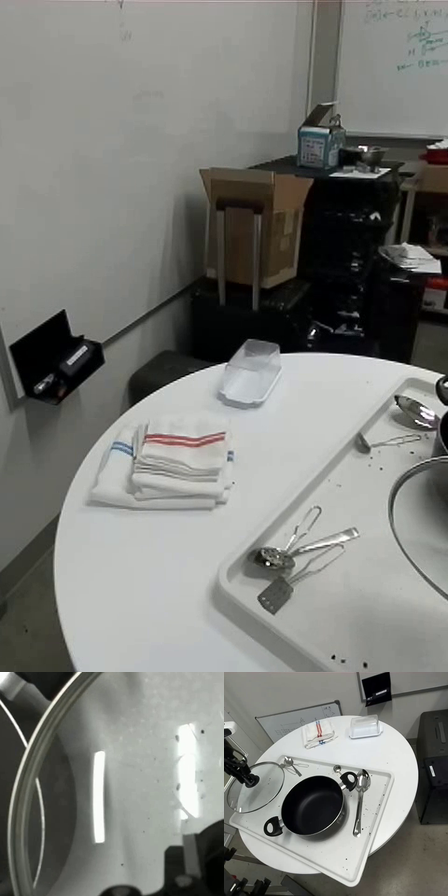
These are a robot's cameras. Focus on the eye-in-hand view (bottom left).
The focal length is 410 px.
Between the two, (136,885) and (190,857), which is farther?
(136,885)

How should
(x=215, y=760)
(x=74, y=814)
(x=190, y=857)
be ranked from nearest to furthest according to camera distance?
(x=190, y=857)
(x=215, y=760)
(x=74, y=814)

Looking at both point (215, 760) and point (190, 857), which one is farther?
point (215, 760)

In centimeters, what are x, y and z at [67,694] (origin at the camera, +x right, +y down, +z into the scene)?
(-2.1, -4.4, 21.6)

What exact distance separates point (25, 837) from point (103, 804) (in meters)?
0.15

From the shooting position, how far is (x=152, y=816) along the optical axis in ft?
1.18

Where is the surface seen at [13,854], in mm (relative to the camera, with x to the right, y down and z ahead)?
(-51, 38, 226)

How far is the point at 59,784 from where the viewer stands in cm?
32.7

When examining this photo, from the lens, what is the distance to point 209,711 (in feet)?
1.11

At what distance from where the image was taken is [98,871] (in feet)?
1.24

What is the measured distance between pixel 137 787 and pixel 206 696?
0.10m

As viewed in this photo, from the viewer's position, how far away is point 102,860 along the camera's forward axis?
1.229 ft

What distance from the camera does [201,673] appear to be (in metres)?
0.34

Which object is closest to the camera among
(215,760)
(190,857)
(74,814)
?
(190,857)

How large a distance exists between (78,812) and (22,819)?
0.15 meters

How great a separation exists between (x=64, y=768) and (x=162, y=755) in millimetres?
83

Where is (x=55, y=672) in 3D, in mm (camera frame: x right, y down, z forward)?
(-33, -67, 265)

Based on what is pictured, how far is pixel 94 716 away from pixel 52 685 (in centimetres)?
9.9

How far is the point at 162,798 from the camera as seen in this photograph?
1.165 ft

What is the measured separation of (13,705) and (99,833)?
13.9 centimetres

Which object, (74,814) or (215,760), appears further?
(74,814)

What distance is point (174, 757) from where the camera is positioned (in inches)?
13.77

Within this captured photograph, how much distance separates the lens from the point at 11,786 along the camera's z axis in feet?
1.27
